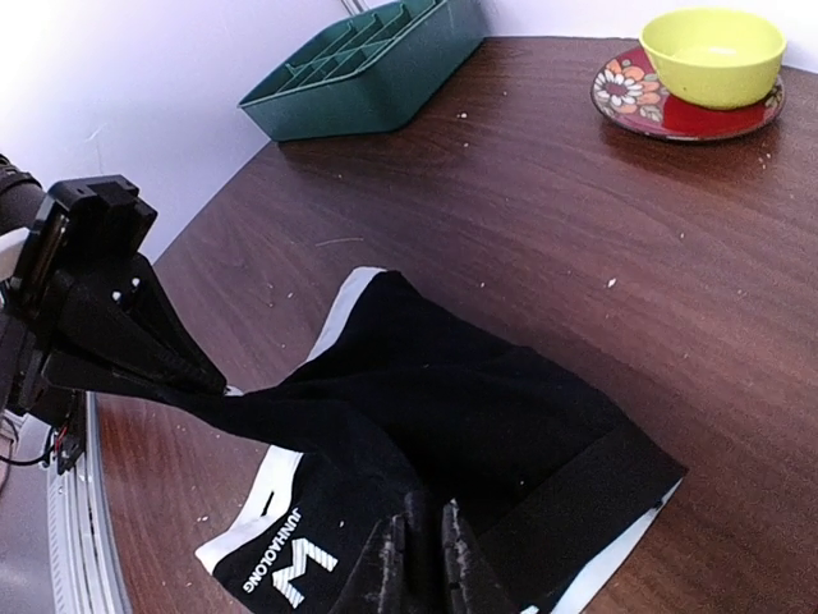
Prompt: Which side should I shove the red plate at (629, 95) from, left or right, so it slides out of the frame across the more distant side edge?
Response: right

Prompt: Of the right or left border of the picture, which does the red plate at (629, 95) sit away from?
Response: left

